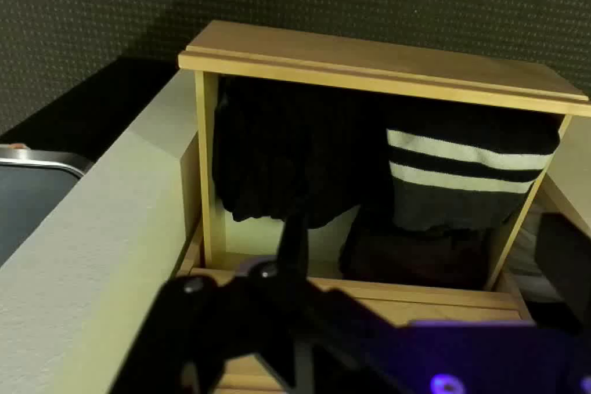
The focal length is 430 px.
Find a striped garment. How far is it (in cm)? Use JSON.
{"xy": [469, 151], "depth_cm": 66.0}
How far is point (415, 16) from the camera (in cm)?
127.4
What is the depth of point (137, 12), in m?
1.230
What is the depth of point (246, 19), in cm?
125.7
